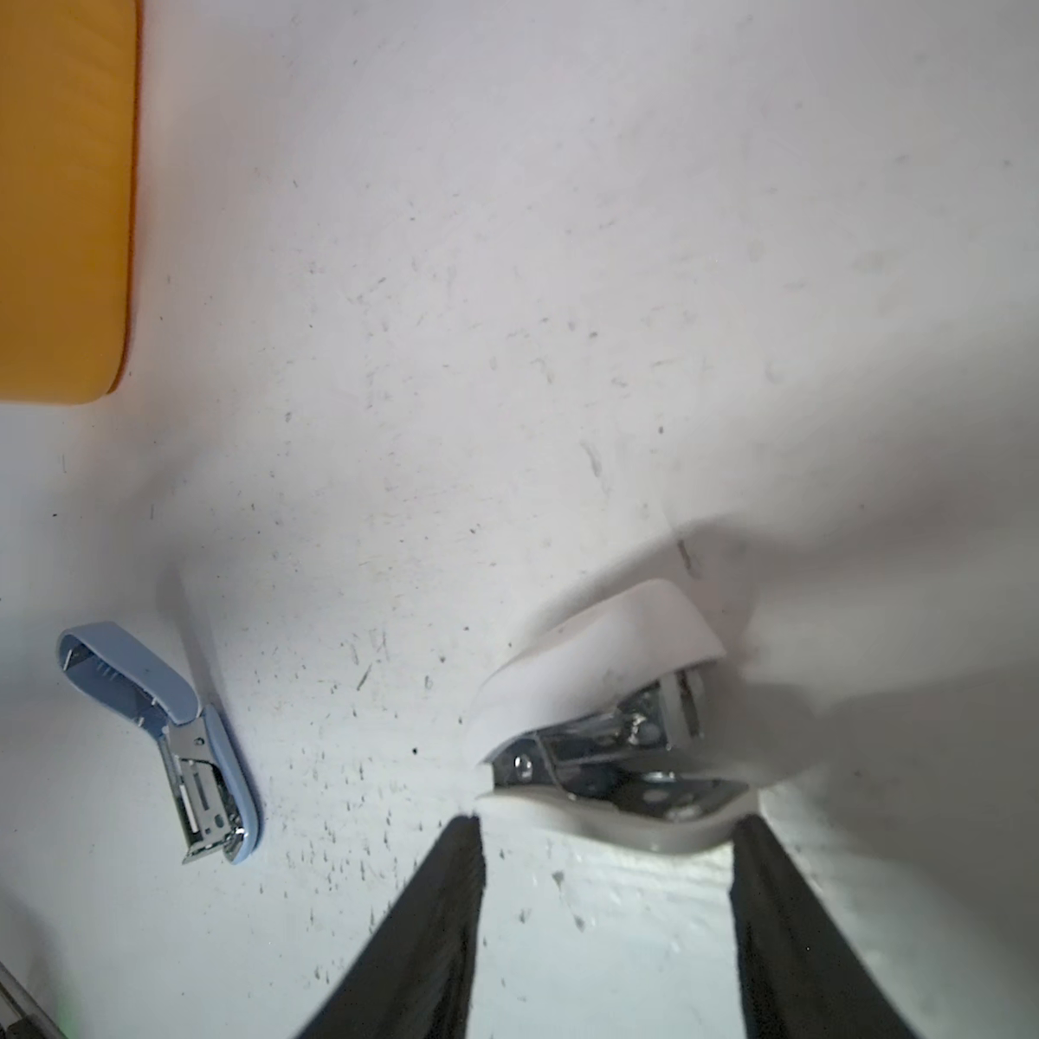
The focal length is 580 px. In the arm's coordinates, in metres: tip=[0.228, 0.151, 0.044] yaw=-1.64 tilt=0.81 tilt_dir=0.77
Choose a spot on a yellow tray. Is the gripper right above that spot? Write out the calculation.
Yellow tray: at (22, 70)
Going straight down, the gripper lands at: (656, 803)
Offset right in the image ≈ -0.300 m
Offset up in the image ≈ 0.240 m
Image right, in the arm's axes = (cos(yaw), sin(yaw)) = (cos(-1.64), sin(-1.64)) = (-0.069, -0.998)
Image up, in the arm's axes = (-sin(yaw), cos(yaw)) = (0.998, -0.069)
Move = offset right · image right + offset up · image up = -0.300 · (-0.069, -0.998) + 0.240 · (0.998, -0.069) = (0.260, 0.283) m
Target = tip + move = (0.228, 0.151) + (0.260, 0.283) = (0.488, 0.434) m
Distance to move = √(0.260² + 0.283²) = 0.384 m
Lined up (within 0.02 m)? 0.384 ≥ 0.02, so no
